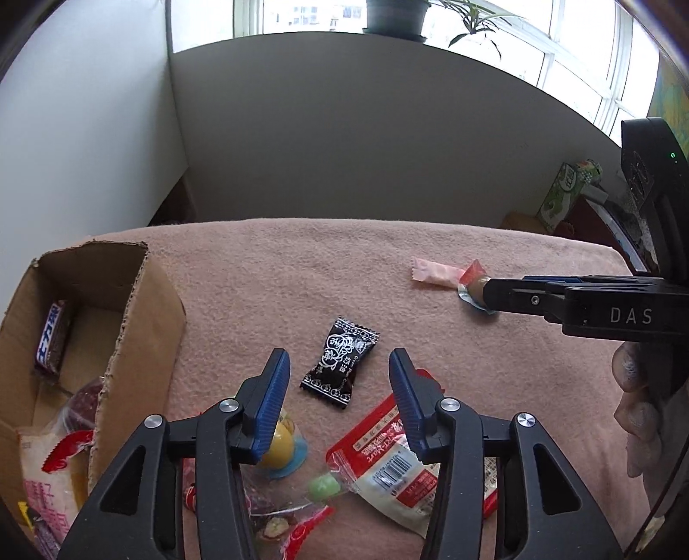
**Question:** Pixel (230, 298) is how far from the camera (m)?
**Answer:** 0.171

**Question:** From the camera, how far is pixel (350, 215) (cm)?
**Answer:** 71.9

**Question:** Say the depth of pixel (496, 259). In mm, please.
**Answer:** 214

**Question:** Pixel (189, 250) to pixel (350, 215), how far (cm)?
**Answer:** 57.1

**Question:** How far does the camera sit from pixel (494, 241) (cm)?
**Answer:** 22.9

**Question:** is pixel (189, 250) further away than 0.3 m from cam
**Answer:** no

